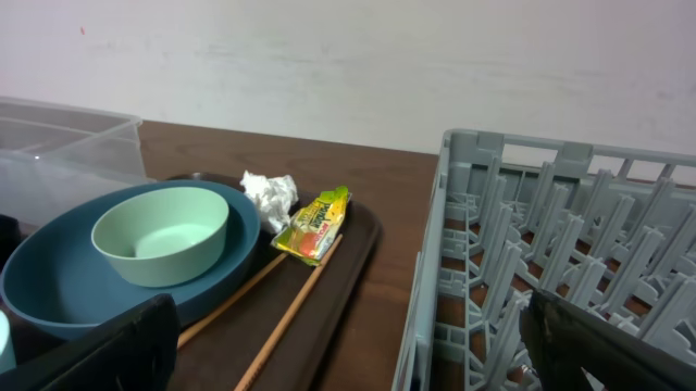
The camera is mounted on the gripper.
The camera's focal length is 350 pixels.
The distance from the camera to the point at 489,27 comes out to 0.496 meters.
Looking through the camera, the point at 172,150 is about 0.589 meters away.
The distance from the camera to the point at 148,307 comes out to 0.085 meters.
The straight-line distance between the point at 419,28 and the point at 148,307 is 0.534 meters.
As the crow flies, the point at 566,268 to the point at 491,332 is 0.115 meters.
Comparing the point at 419,28 and the point at 151,243, the more distant object is the point at 419,28.
